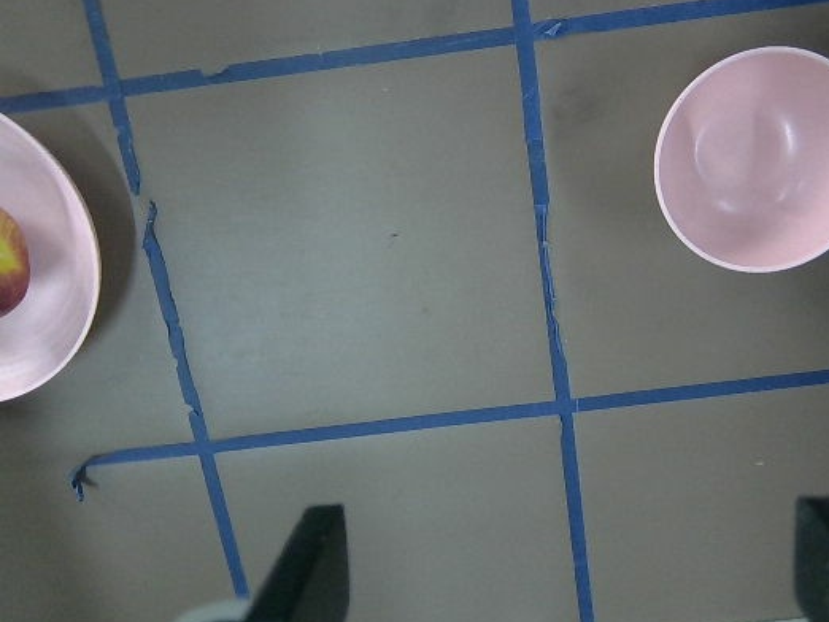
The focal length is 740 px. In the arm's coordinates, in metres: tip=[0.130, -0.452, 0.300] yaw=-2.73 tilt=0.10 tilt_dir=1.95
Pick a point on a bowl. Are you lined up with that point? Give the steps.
Bowl: pixel (767, 156)
Going straight down, the gripper lands at: (535, 249)
Error right in the picture ≈ 0.137 m
Error up in the picture ≈ 0.055 m
Picture right, in the arm's axes = (cos(yaw), sin(yaw)) = (cos(-2.73), sin(-2.73)) = (-0.916, -0.400)
Picture up, in the arm's axes = (-sin(yaw), cos(yaw)) = (0.400, -0.916)
Move = error right × picture right + error up × picture up = 0.137 × (-0.916, -0.400) + 0.055 × (0.400, -0.916) = (-0.103, -0.105) m
Goal = tip + move = (0.130, -0.452) + (-0.103, -0.105) = (0.027, -0.557) m
Distance to move = √((-0.103)² + (-0.105)²) = 0.147 m
Lined up (within 0.02 m)? 0.147 ≥ 0.02, so no
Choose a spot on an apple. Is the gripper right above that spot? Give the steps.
Apple: pixel (16, 273)
Going straight down, the gripper lands at: (535, 249)
Error right in the picture ≈ -0.309 m
Error up in the picture ≈ -0.004 m
Picture right, in the arm's axes = (cos(yaw), sin(yaw)) = (cos(-2.73), sin(-2.73)) = (-0.916, -0.400)
Picture up, in the arm's axes = (-sin(yaw), cos(yaw)) = (0.400, -0.916)
Move = error right × picture right + error up × picture up = -0.309 × (-0.916, -0.400) + (-0.004) × (0.400, -0.916) = (0.281, 0.127) m
Goal = tip + move = (0.130, -0.452) + (0.281, 0.127) = (0.411, -0.325) m
Distance to move = √(0.281² + 0.127²) = 0.308 m
Lined up (within 0.02 m)? 0.308 ≥ 0.02, so no
